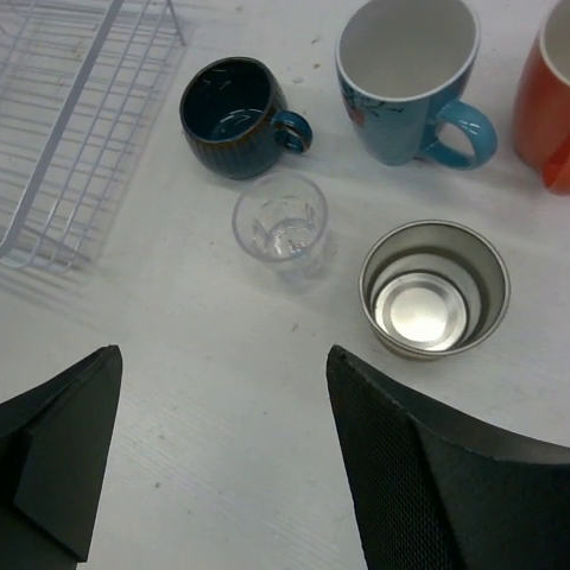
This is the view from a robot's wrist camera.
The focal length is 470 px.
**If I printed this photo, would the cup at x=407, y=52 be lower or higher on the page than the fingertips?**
higher

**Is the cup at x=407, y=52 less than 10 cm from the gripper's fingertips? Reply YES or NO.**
NO

